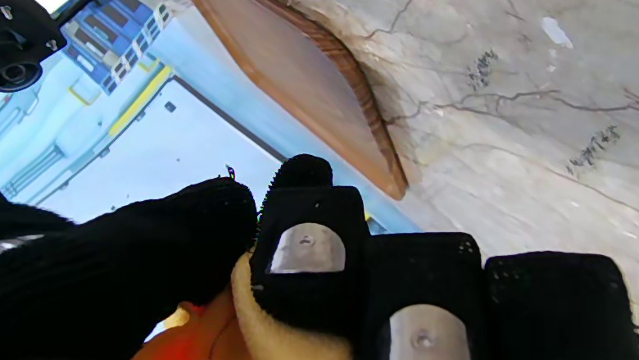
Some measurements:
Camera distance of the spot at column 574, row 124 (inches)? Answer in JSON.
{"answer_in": 6.5}
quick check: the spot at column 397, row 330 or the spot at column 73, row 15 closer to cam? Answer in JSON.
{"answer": "spot at column 397, row 330"}
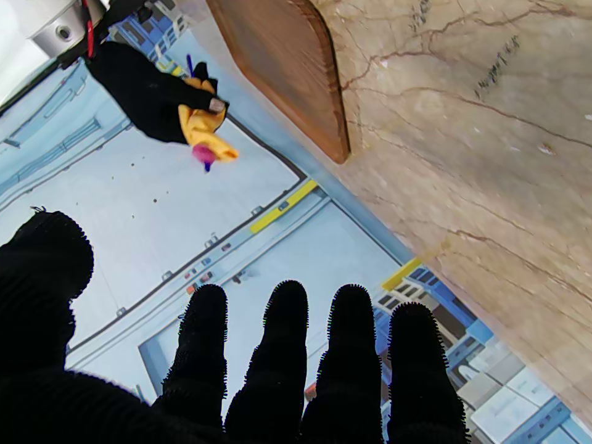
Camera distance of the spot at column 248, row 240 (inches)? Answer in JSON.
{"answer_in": 22.1}
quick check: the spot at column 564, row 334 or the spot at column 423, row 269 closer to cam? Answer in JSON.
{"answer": "spot at column 564, row 334"}
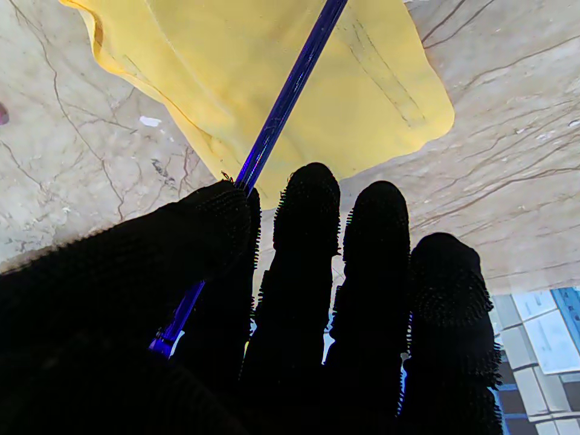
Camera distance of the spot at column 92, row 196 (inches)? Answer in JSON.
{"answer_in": 10.1}
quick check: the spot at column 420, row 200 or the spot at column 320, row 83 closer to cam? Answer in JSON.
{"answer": "spot at column 320, row 83"}
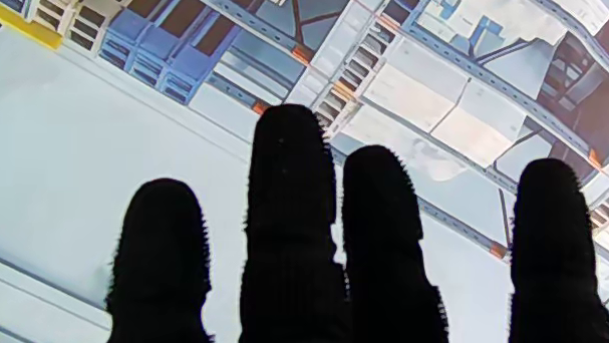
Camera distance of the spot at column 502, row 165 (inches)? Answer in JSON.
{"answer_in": 22.6}
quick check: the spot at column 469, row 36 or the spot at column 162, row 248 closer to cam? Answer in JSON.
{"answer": "spot at column 162, row 248"}
